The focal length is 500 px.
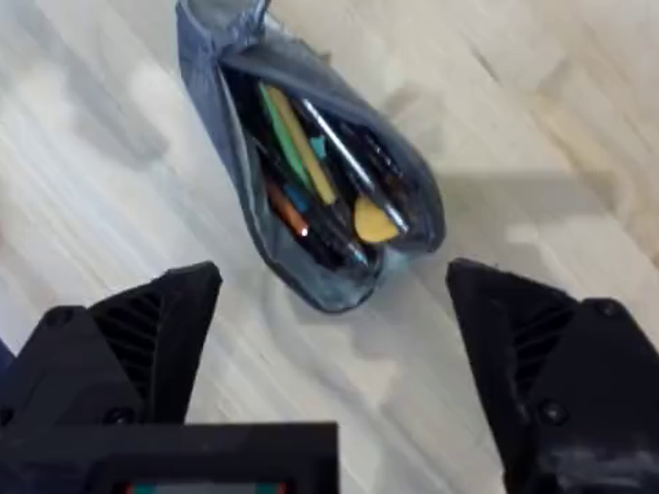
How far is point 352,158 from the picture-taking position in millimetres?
344

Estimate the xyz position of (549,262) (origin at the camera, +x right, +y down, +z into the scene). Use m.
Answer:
(0.160, 0.011, 0.366)

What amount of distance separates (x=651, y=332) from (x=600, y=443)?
297 millimetres

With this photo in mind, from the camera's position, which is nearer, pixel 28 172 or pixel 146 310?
pixel 146 310

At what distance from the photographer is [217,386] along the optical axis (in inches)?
16.44

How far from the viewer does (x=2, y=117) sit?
1.341 ft

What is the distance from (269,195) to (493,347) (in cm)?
22.3

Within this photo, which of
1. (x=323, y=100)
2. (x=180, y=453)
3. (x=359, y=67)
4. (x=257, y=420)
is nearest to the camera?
(x=180, y=453)

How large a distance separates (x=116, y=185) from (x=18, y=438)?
0.31m

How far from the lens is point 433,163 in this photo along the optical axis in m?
0.37

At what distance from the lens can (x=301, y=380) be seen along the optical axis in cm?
40.7

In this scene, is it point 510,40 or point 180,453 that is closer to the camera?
point 180,453

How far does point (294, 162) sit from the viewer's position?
0.35 m

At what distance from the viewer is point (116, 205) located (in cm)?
40.6

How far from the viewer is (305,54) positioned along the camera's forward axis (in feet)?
1.04

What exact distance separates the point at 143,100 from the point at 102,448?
33.6cm

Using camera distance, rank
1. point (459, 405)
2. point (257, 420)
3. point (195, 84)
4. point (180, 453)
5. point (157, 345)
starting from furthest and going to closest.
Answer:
1. point (257, 420)
2. point (459, 405)
3. point (195, 84)
4. point (157, 345)
5. point (180, 453)

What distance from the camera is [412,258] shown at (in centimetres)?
34.1

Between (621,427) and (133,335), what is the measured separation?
144 millimetres

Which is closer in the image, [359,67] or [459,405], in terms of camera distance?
[359,67]

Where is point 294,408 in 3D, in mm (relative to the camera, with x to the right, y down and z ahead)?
(-29, 131, 411)

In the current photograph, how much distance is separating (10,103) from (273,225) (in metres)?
0.26

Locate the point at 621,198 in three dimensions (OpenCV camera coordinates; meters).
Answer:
(0.205, -0.034, 0.353)
